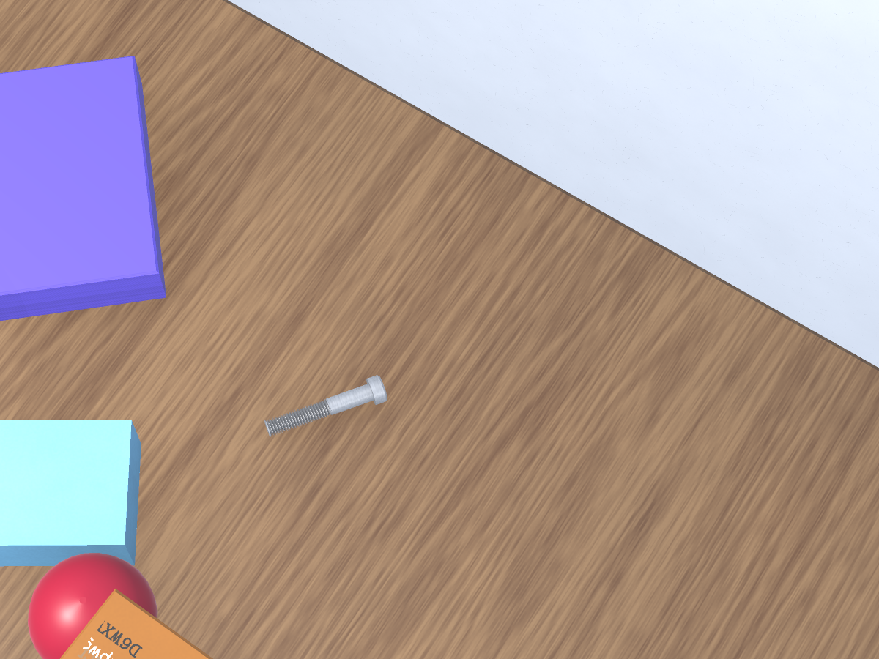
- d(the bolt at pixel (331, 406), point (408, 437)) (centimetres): 2.8
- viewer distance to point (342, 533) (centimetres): 66.6
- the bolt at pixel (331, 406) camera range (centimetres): 67.5
